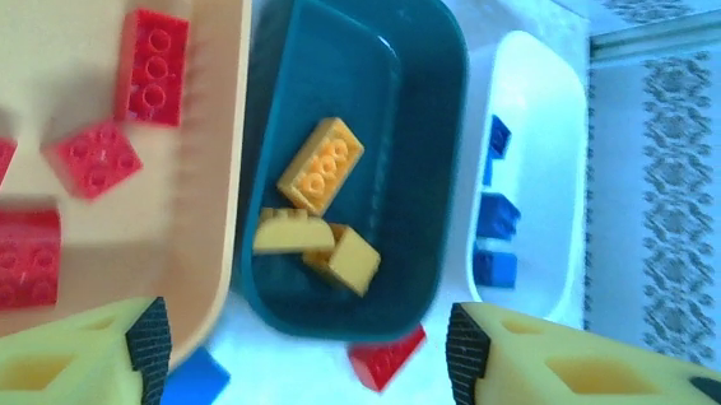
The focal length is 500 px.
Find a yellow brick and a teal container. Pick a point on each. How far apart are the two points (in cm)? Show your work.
Yellow brick: pixel (322, 163), depth ≈ 34.8 cm
Teal container: pixel (357, 45), depth ≈ 40.1 cm
Difference in the image plane ≈ 9.7 cm
Depth difference = 40.1 - 34.8 = 5.3 cm
Total distance = sqrt(difference in the image plane^2 + depth difference^2) = sqrt(9.7^2 + 5.3^2) = 11.1 cm
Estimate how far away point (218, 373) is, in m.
0.287
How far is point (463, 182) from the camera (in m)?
0.397
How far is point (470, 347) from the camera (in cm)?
8.2
